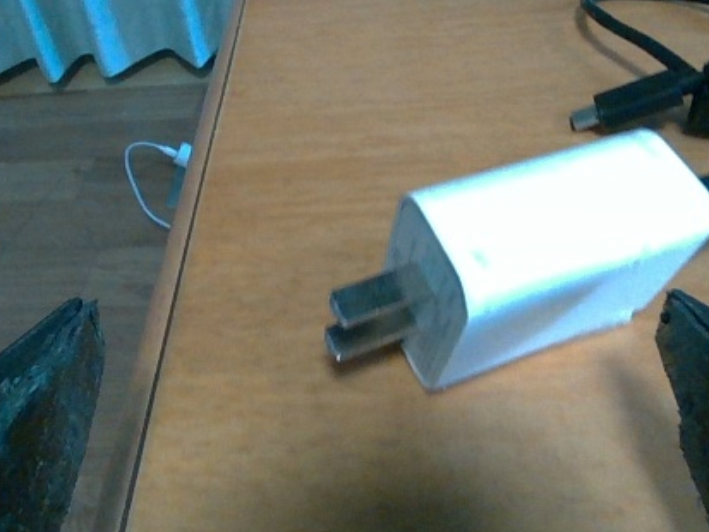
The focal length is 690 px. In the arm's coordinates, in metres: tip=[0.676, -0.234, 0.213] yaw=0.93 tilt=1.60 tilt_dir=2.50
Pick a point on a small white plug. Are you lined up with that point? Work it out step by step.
Small white plug: pixel (515, 259)
Where the gripper would land, going straight down: (366, 469)
Offset right in the image ≈ 0.024 m
Offset up in the image ≈ 0.008 m
Image right, in the arm's axes = (cos(yaw), sin(yaw)) = (cos(0.93), sin(0.93)) = (0.598, 0.802)
Image up, in the arm's axes = (-sin(yaw), cos(yaw)) = (-0.802, 0.598)
Move = offset right * image right + offset up * image up = 0.024 * (0.598, 0.802) + 0.008 * (-0.802, 0.598) = (0.008, 0.024) m
Goal = tip + move = (0.676, -0.234) + (0.008, 0.024) = (0.684, -0.210) m
Distance to move = sqrt(0.008^2 + 0.024^2) = 0.025 m
Lined up (within 0.02 m)? 0.025 >= 0.02, so no
